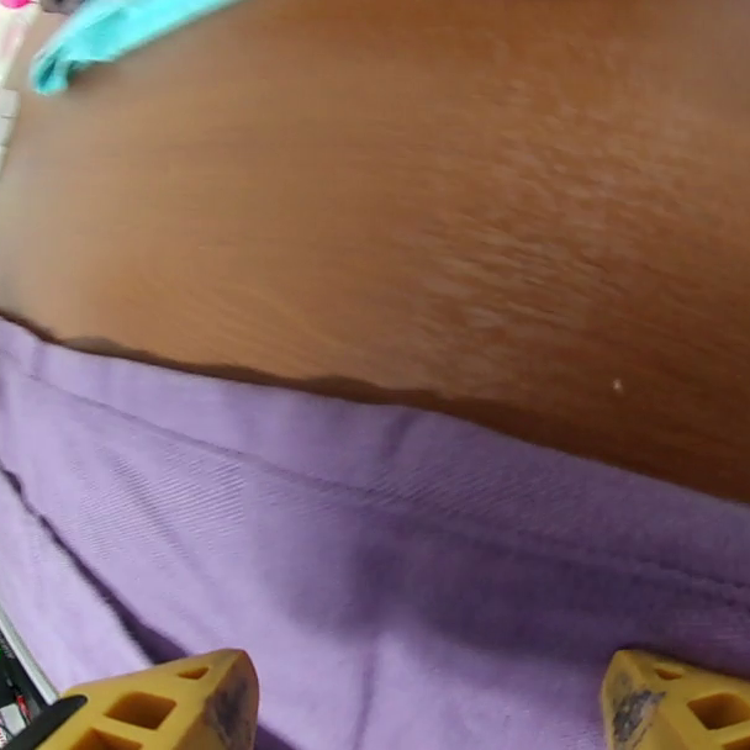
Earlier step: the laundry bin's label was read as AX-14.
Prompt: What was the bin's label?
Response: AX-14

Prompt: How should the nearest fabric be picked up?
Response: Pinch a loose fold or edge of the purple fabric between the fingers and lift gently.

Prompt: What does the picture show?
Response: It shows a gripper with yellow fingers over purple fabric on a brown surface, with a teal item at the top left.

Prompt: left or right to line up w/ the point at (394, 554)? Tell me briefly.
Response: Looks like left.

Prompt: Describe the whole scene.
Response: A large piece of purple fabric with a stitched seam lies across a brown, wood-like surface. Part of a teal item is at the top left, with some clutter at the left edges. Two yellow gripper fingers show at the bottom corners.

